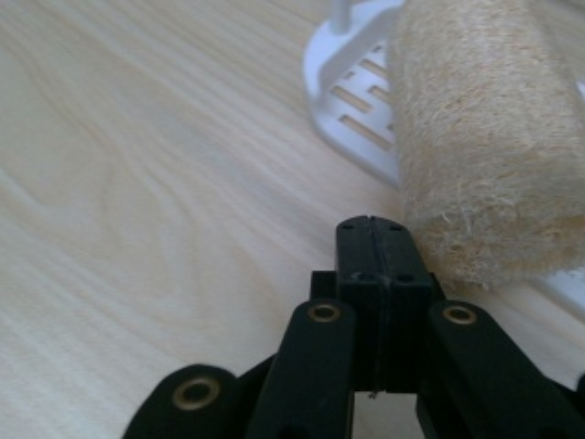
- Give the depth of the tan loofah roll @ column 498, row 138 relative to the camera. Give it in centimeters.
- Somewhere near 8.7 centimeters.
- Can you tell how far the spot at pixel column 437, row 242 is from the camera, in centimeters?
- Its depth is about 8.3 centimeters.
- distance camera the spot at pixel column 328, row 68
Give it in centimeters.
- Somewhere near 14.0 centimeters.
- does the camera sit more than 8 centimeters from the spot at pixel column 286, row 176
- Yes.
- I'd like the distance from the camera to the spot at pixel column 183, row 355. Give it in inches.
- Roughly 4.6 inches.
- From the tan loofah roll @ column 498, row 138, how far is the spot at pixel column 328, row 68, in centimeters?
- Roughly 7.2 centimeters in a straight line.
